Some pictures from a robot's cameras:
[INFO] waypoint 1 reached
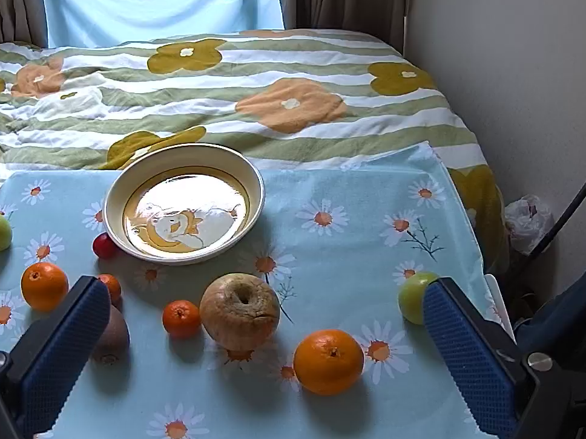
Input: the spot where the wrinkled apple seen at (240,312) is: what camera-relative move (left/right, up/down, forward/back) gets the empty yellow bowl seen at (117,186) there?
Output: 6.8 in right / 4.0 in down / 6.5 in back
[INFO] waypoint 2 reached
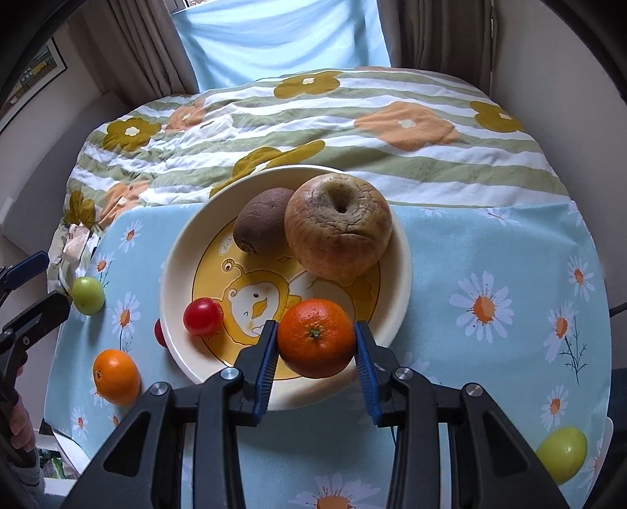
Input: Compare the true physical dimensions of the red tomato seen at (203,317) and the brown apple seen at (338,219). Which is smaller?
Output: the red tomato
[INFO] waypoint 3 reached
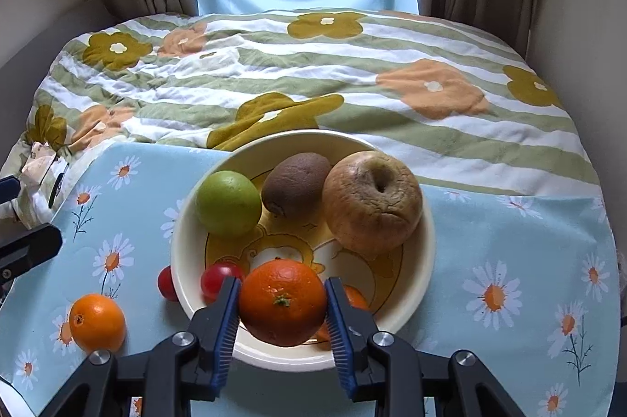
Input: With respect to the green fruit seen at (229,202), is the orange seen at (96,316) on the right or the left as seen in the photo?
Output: left
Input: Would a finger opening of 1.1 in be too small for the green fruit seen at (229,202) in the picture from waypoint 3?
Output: yep
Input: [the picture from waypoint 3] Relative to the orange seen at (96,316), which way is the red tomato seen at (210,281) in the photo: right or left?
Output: right
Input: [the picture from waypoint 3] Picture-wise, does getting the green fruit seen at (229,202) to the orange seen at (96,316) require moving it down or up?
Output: down
